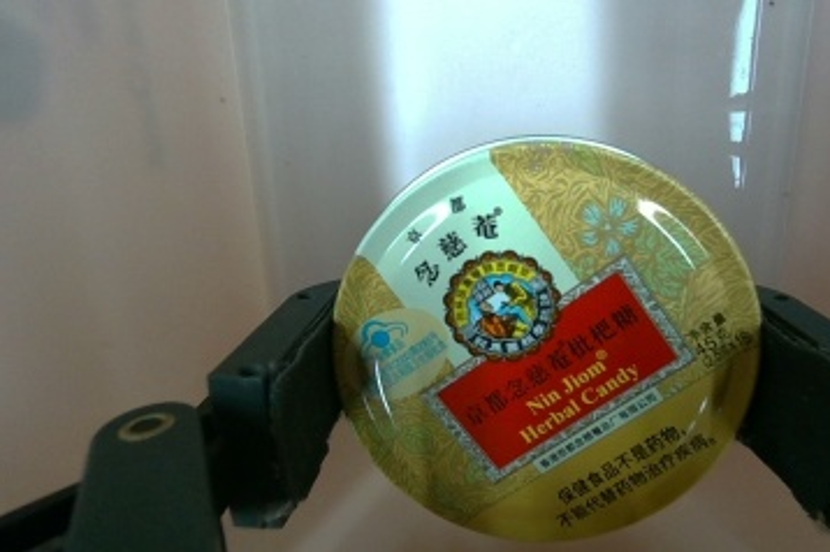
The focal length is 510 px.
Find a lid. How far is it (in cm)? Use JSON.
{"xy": [548, 307], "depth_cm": 7.0}
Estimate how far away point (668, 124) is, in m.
0.129
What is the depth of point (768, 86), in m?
0.126
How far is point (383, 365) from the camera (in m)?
0.074
